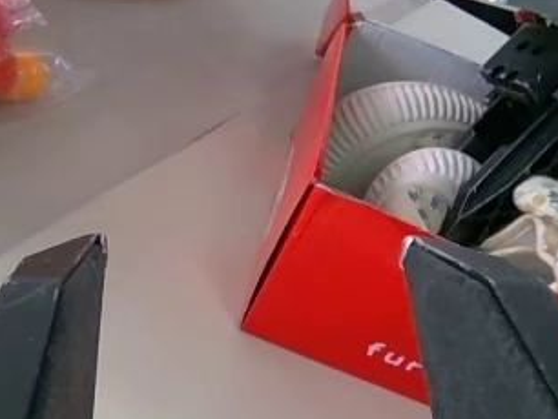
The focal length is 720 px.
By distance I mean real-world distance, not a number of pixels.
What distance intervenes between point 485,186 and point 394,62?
0.412 feet

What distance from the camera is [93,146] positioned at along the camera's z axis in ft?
1.118

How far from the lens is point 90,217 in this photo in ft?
0.999

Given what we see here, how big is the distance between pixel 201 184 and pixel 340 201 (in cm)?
12.1

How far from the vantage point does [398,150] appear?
0.348 metres

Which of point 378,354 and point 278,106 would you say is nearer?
point 378,354

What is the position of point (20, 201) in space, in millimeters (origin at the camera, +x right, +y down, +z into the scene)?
(-109, -3, 297)

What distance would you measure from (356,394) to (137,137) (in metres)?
0.165

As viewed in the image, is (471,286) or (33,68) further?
(33,68)

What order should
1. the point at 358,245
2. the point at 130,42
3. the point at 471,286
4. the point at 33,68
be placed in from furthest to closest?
the point at 130,42
the point at 33,68
the point at 358,245
the point at 471,286

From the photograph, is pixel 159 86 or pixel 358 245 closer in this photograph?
pixel 358 245

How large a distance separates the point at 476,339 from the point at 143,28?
0.395m

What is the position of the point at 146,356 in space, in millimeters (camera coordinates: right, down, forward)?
(-49, 54, 261)

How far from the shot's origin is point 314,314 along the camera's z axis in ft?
0.895

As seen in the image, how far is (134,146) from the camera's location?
0.351 m

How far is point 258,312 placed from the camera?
0.910 ft

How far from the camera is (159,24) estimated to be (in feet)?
1.484

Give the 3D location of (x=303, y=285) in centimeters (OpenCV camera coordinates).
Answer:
(0.9, 2.8, 26.5)

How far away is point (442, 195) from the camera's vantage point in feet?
0.991

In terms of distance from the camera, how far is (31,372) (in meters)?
0.064

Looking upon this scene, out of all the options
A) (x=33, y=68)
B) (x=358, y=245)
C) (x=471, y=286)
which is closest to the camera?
(x=471, y=286)

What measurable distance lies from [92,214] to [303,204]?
108mm

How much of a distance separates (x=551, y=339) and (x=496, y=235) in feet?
0.728
